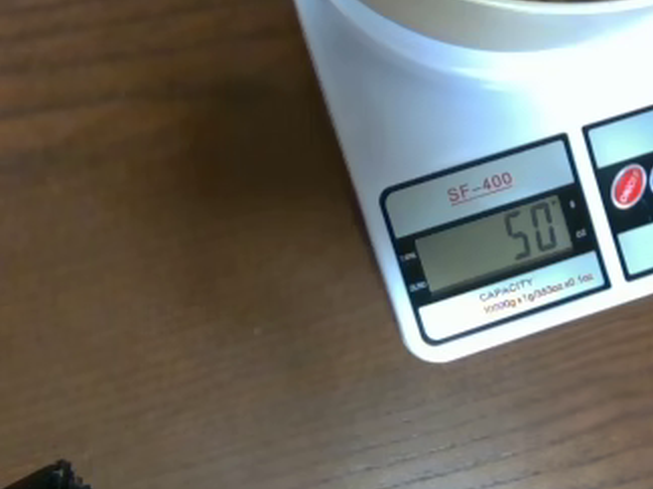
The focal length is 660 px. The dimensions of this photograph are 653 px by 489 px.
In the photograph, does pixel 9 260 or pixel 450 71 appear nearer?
pixel 450 71

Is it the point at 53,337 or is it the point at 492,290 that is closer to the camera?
the point at 492,290

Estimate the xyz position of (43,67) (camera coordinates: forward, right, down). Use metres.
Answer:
(0.253, -0.102, -0.064)

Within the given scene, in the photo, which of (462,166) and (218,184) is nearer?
(462,166)

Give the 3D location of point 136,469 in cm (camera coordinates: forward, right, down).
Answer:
(23.2, -6.6, 7.9)

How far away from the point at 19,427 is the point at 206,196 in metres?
0.104

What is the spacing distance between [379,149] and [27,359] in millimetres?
144

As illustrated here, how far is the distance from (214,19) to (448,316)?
140 millimetres

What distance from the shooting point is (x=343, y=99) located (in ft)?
0.725

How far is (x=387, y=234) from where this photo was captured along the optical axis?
218 mm

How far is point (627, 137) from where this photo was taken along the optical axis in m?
0.216

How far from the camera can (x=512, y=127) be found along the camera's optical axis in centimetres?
21.7

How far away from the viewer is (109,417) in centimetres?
23.5

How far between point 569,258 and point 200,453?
0.476 ft

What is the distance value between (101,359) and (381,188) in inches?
4.56

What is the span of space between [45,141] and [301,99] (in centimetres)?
9.4

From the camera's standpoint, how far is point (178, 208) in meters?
0.243

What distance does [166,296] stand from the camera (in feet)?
0.785

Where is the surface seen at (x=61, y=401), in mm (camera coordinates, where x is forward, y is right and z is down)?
(236, -93, 56)

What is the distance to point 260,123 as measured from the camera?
246 mm

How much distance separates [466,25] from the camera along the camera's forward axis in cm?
16.1
